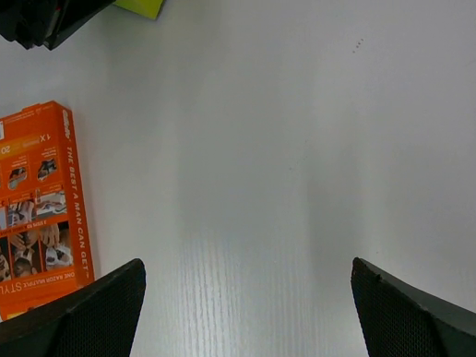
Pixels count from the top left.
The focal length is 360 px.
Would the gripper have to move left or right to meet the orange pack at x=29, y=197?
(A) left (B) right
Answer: A
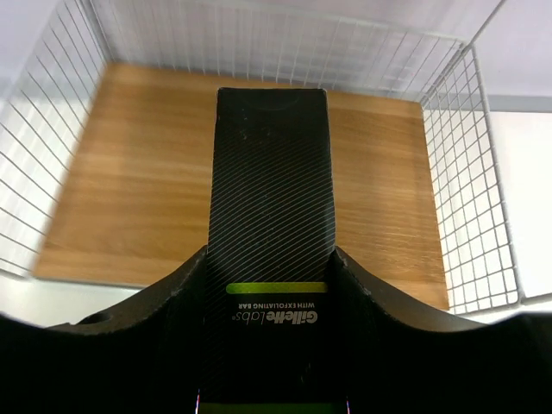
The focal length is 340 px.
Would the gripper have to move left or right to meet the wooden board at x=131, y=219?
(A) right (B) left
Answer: B
